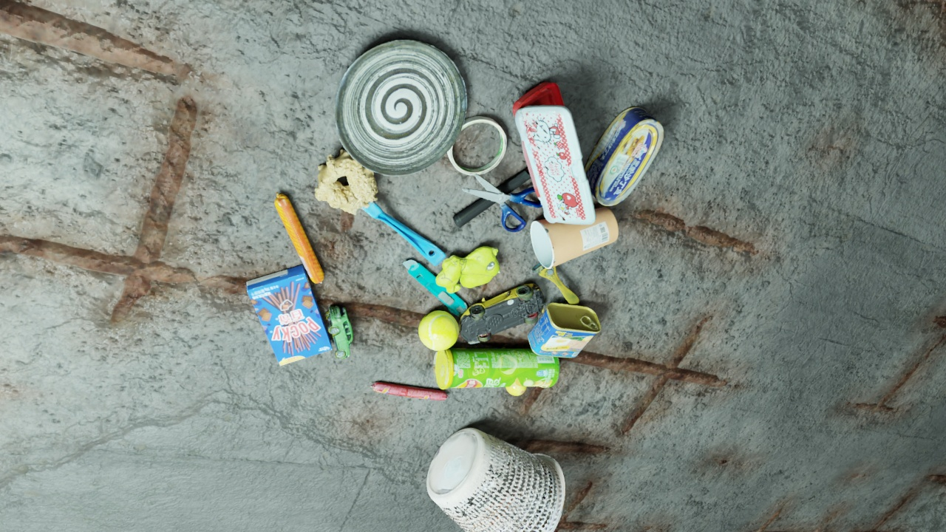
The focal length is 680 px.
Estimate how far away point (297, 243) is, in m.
0.945
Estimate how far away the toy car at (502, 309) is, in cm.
113.2
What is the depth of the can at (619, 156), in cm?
102.2
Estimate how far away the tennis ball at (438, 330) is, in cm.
109.8
